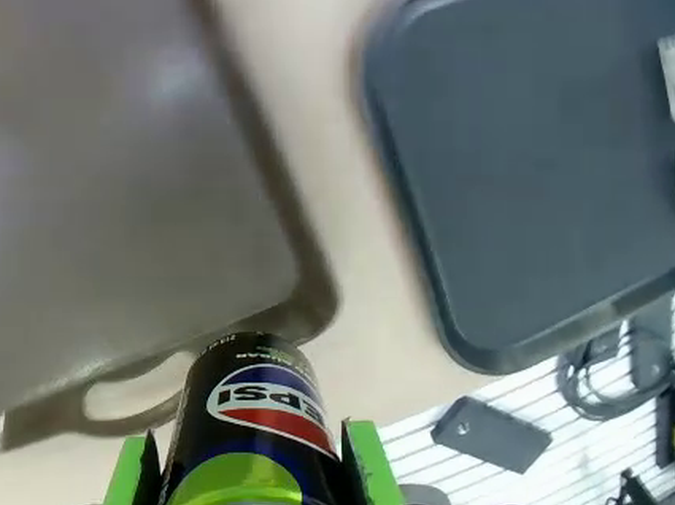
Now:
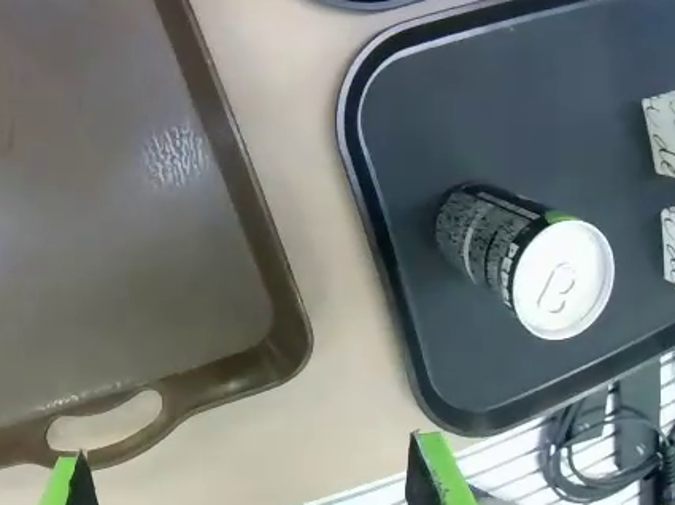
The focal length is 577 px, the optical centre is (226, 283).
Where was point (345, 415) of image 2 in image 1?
[375, 359]
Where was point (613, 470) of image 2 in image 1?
[630, 388]
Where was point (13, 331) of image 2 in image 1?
[45, 303]
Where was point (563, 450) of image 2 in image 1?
[580, 371]
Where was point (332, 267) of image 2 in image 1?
[359, 220]
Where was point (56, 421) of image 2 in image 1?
[92, 389]
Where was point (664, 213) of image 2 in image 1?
out of view
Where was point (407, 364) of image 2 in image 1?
[434, 309]
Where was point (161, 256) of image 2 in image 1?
[189, 220]
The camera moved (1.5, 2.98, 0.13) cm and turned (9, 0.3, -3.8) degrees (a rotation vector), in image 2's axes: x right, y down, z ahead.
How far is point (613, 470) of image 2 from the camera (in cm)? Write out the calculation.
In image 1: (630, 388)
Lens distortion: too large to triangulate
Depth by eye ≈ 54.3 cm
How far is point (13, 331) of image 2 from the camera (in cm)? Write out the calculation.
In image 1: (45, 303)
Lens distortion: too large to triangulate
Depth by eye ≈ 34.8 cm
